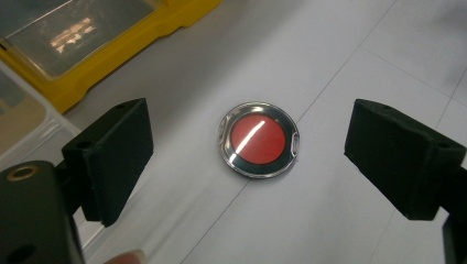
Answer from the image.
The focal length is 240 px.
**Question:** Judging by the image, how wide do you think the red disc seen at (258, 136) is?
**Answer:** ~1.6 inches

